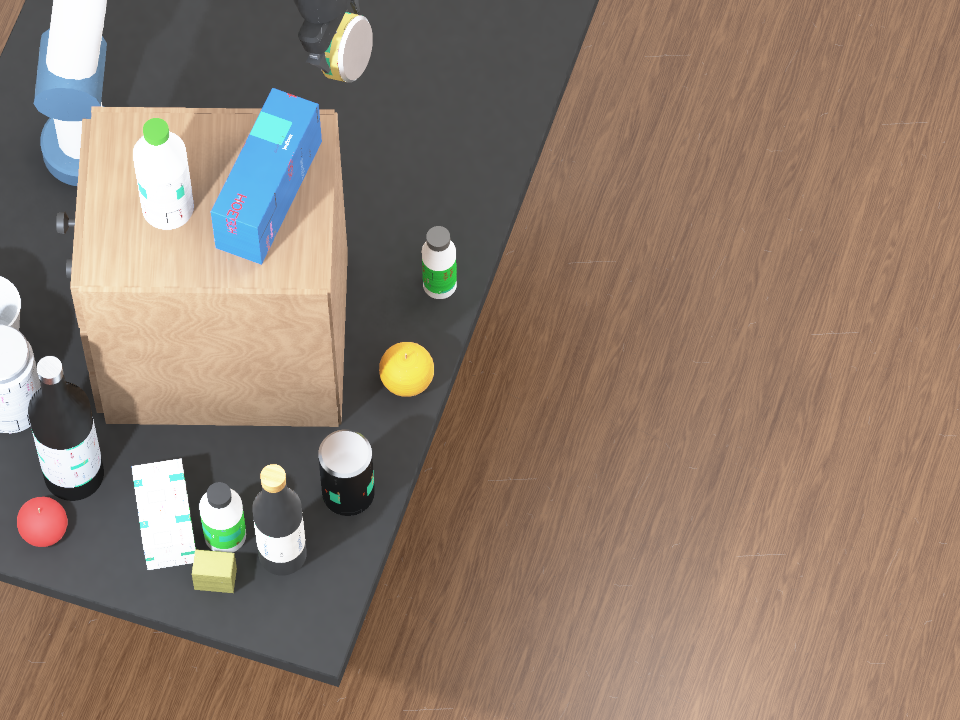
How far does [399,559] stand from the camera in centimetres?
567.5

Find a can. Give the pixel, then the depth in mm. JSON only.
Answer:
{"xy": [346, 472], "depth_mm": 4880}

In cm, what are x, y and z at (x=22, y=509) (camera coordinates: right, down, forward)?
(-56.8, 18.6, 494.1)

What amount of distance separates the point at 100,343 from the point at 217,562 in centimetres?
30.9

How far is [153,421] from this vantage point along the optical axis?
503.9 centimetres

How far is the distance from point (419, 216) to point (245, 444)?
0.393 metres

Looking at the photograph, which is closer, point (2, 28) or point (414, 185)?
point (414, 185)

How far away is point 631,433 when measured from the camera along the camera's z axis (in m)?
5.762

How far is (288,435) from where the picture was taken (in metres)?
5.038

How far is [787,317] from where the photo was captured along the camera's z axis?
19.174ft

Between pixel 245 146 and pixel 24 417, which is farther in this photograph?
pixel 24 417

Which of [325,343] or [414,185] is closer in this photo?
[325,343]

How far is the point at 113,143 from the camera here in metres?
4.813

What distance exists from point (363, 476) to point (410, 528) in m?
0.805

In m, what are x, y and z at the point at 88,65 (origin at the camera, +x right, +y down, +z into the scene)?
(-0.489, -0.368, 4.977)

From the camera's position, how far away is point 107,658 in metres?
5.610

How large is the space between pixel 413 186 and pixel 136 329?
1.783 ft

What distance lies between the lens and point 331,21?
15.978 ft
